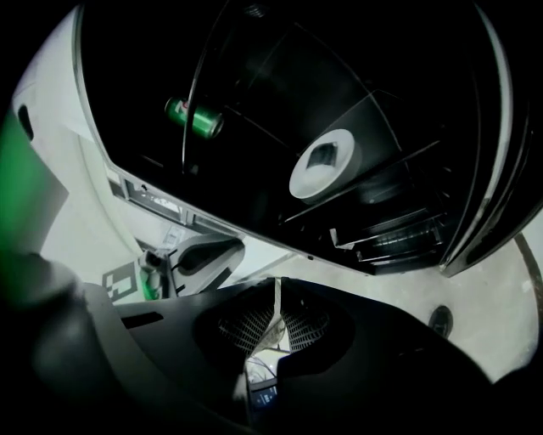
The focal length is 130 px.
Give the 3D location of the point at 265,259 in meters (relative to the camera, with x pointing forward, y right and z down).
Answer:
(1.304, -0.116, 0.442)

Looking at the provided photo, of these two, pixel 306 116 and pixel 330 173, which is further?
pixel 306 116

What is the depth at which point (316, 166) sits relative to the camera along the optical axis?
0.201 m

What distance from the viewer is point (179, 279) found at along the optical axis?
0.401 ft

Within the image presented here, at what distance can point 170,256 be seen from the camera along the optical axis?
14.7 centimetres

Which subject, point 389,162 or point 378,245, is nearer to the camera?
point 389,162

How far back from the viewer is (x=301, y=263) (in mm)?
1025

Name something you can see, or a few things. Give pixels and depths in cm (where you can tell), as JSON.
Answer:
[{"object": "green can", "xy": [195, 117]}, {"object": "white plate", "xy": [325, 161], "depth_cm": 18.9}]

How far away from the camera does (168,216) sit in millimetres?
1174

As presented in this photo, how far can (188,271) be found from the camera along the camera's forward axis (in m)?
0.132

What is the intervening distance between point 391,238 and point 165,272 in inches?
30.06

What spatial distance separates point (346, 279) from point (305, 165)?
691 mm

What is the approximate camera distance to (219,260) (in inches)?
5.57

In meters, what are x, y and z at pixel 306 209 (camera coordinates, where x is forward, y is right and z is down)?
(0.220, 0.052, -0.014)

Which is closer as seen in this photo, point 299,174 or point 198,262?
point 198,262

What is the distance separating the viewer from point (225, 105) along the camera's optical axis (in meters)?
0.273

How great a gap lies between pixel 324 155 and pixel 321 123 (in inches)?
6.97

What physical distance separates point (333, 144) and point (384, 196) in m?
0.422
